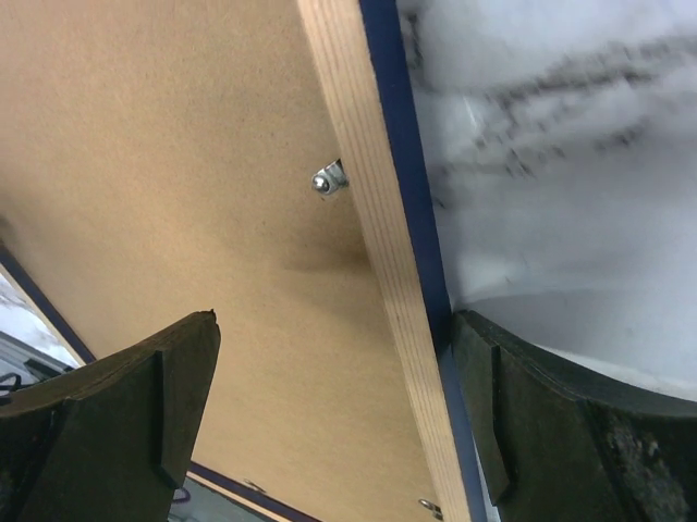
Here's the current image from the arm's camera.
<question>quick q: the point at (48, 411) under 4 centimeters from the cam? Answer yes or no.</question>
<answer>no</answer>
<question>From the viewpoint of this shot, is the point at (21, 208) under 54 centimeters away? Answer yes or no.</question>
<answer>yes</answer>
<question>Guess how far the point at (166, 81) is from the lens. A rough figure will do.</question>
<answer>Its depth is about 14 centimeters.</answer>
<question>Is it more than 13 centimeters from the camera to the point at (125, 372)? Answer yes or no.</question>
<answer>no</answer>
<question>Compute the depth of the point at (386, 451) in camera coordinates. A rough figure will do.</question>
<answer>It's about 21 centimeters away.</answer>
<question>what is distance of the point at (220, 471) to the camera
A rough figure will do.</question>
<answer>I'd estimate 35 centimeters.</answer>
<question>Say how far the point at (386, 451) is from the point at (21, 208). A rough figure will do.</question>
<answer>Around 25 centimeters, point to point.</answer>
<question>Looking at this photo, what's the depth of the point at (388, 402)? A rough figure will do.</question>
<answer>It's 18 centimeters away.</answer>
